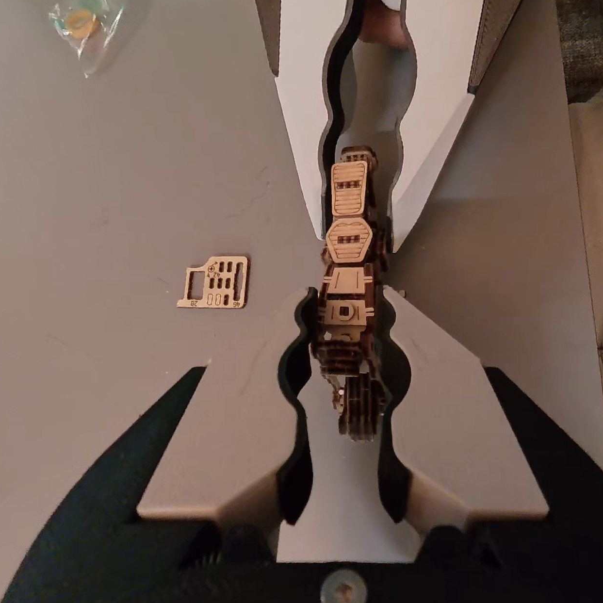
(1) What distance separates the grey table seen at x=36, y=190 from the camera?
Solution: approx. 0.267 m
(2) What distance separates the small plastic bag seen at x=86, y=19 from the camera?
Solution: approx. 0.283 m
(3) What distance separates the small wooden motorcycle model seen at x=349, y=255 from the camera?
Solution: approx. 0.156 m
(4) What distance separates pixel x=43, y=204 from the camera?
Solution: approx. 0.263 m
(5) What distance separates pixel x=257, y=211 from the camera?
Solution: approx. 0.225 m
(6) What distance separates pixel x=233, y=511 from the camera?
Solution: approx. 0.064 m
